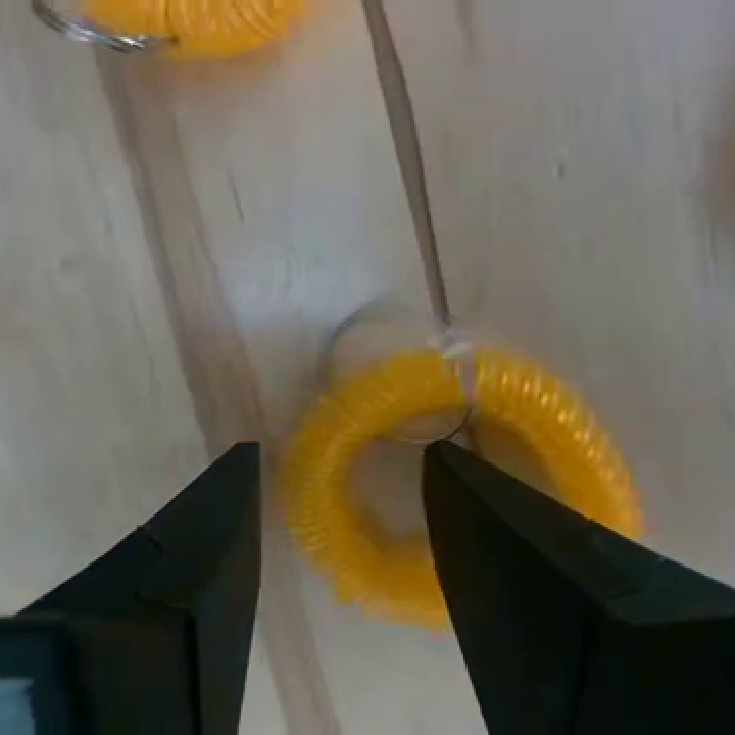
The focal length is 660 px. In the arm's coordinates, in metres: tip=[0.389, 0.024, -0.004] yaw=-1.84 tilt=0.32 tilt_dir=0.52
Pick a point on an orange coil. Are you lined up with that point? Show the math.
Orange coil: pixel (374, 564)
Going straight down, the gripper lands at: (356, 475)
Gap right in the image ≈ 0.003 m
Gap up in the image ≈ -0.015 m
Image right, in the arm's axes = (cos(yaw), sin(yaw)) = (cos(-1.84), sin(-1.84)) = (-0.266, -0.964)
Image up, in the arm's axes = (-sin(yaw), cos(yaw)) = (0.964, -0.266)
Move = gap right · image right + gap up · image up = 0.003 · (-0.266, -0.964) + (-0.015) · (0.964, -0.266) = (-0.015, 0.001) m
Goal = tip + move = (0.389, 0.024) + (-0.015, 0.001) = (0.374, 0.025) m
Distance to move = √((-0.015)² + 0.001²) = 0.015 m
Lined up (within 0.02 m)? 0.015 < 0.02, so yes
